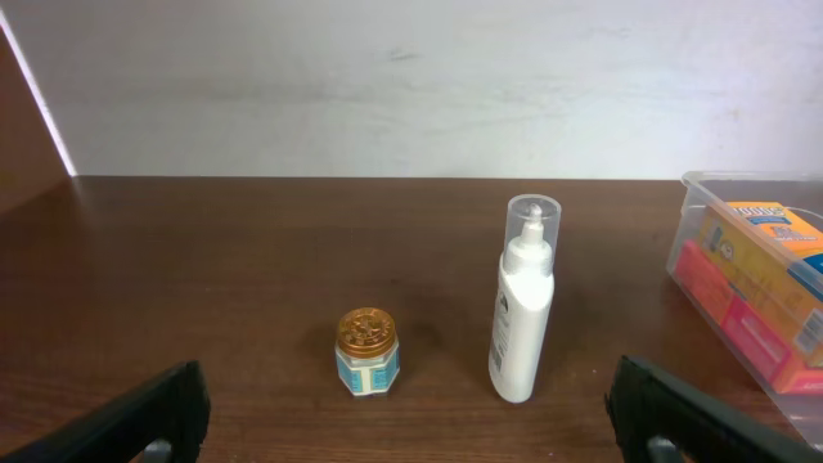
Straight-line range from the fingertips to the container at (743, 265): 33.5 cm.
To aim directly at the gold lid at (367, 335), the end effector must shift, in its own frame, down.
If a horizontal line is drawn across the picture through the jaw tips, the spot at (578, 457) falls below it.
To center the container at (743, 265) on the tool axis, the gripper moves 25.2 cm right and 8.9 cm down.
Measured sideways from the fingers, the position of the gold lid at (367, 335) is 3.0 cm left.
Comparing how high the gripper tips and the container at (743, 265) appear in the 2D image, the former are lower.
